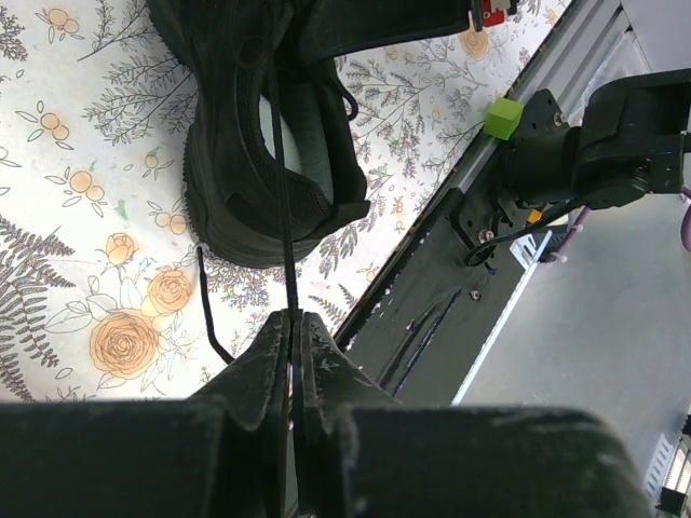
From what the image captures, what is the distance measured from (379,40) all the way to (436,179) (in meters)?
0.22

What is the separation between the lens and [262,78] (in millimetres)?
226

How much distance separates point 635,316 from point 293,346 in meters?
0.61

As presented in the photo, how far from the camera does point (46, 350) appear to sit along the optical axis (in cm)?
24.4

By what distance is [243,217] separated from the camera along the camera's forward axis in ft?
0.84

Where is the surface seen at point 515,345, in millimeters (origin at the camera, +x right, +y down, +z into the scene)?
(165, 85, 468)

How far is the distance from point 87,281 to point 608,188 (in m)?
0.37

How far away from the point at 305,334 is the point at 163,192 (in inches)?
8.19

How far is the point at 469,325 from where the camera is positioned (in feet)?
1.41

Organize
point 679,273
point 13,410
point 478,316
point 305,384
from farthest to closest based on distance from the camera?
point 679,273 > point 478,316 > point 305,384 > point 13,410

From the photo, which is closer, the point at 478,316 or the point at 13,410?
the point at 13,410

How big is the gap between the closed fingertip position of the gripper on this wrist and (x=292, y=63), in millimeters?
155

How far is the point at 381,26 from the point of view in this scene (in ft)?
0.69

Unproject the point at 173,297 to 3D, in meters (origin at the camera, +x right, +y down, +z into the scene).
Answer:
(-0.109, 0.024, 0.285)

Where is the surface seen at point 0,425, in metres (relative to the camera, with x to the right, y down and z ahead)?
(-0.024, 0.012, 0.030)

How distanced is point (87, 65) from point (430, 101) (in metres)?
0.28

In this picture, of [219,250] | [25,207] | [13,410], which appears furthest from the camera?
[219,250]

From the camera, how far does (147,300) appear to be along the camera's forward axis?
27.6 cm

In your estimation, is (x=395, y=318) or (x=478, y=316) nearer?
(x=395, y=318)

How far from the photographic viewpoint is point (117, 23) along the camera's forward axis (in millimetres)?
271

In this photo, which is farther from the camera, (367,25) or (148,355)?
(148,355)

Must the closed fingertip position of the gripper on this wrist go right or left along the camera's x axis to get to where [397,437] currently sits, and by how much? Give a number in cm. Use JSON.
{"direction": "right", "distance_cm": 1.9}

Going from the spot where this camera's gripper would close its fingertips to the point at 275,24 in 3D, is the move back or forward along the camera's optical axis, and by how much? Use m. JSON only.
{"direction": "forward", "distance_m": 0.067}

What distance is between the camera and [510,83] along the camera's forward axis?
1.577ft

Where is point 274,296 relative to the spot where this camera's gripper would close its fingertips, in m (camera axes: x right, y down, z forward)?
(-0.035, 0.006, 0.177)

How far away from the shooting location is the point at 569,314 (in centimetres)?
52.1
